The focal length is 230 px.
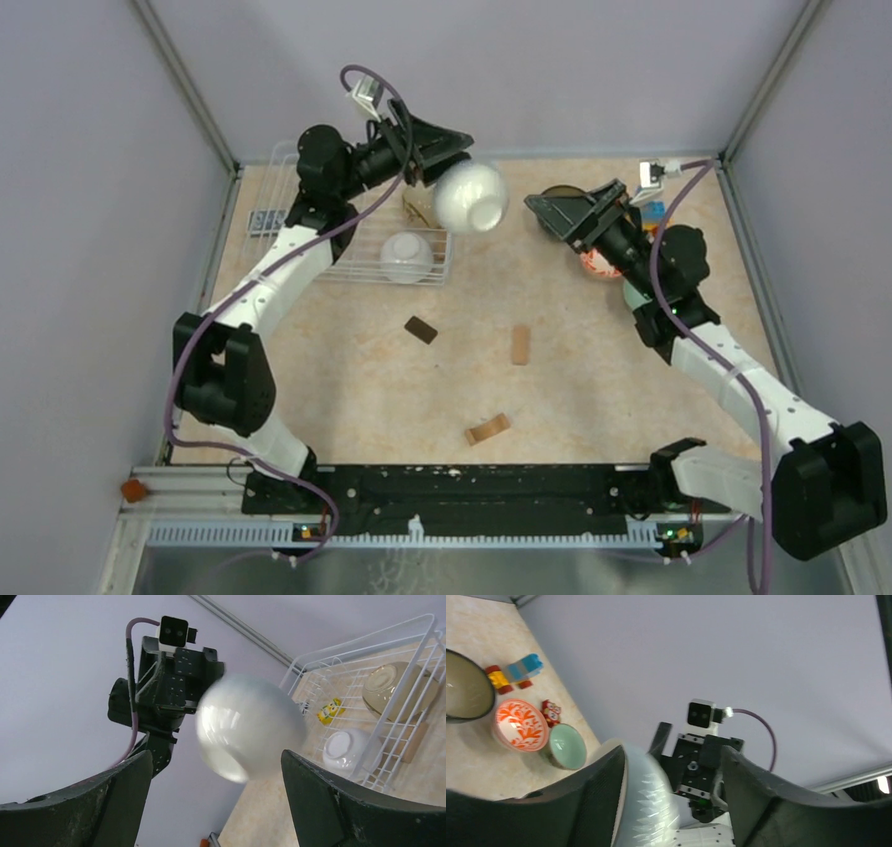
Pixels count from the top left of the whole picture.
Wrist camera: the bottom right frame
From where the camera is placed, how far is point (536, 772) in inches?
20.32

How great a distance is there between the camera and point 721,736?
811 mm

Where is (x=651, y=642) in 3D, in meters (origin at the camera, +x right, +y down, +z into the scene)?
(-0.055, -0.246, 0.717)

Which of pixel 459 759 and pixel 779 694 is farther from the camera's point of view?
pixel 779 694

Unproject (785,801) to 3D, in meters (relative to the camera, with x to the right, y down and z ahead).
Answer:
(0.033, 0.023, 0.063)

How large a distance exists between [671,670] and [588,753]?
0.37 meters

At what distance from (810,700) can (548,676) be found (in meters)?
0.83

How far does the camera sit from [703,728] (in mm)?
380

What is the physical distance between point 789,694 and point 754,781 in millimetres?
753

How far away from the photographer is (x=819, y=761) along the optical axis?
0.82 m

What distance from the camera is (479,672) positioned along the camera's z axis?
41.1cm

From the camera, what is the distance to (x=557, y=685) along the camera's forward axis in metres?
0.71

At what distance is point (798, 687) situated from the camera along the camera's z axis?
72.5 centimetres

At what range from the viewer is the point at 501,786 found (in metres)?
0.43

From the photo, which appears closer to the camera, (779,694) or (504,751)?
(504,751)

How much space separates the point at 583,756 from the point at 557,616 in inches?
17.93

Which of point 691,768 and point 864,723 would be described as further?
point 864,723
